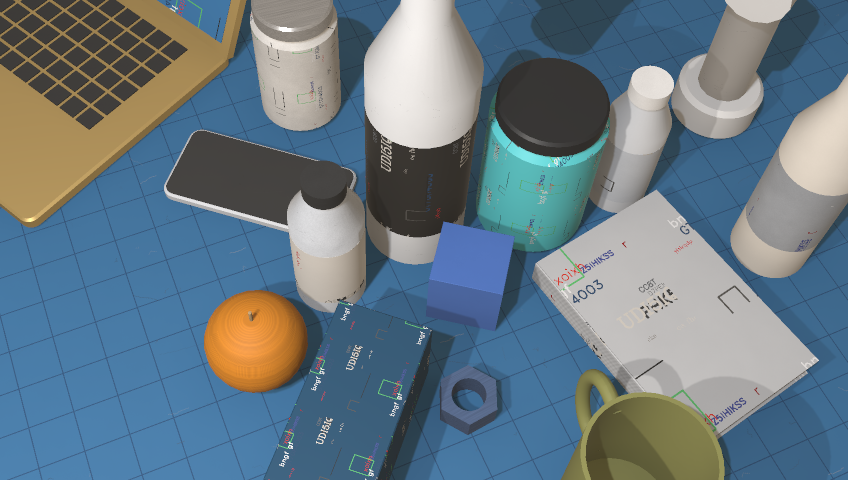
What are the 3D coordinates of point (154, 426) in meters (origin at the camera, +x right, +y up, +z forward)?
(-0.187, -0.130, 0.714)

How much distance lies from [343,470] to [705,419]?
256mm

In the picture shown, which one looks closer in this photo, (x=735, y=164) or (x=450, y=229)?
(x=450, y=229)

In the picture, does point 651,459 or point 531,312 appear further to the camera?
point 531,312

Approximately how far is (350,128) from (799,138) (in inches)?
13.98

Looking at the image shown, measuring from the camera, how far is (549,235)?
774 millimetres

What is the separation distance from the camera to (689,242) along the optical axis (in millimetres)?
782

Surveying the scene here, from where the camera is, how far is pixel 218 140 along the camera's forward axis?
832mm

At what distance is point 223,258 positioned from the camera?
786 millimetres

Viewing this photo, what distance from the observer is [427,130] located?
0.645 m

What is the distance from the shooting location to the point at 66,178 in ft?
2.636

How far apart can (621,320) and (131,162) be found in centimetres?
40.6

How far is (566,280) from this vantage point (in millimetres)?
761

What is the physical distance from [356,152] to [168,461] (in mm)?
289

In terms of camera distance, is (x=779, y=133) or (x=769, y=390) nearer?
(x=769, y=390)

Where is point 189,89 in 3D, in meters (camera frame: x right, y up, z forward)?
(-0.195, 0.125, 0.855)

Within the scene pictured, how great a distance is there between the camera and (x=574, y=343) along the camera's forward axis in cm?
76.0
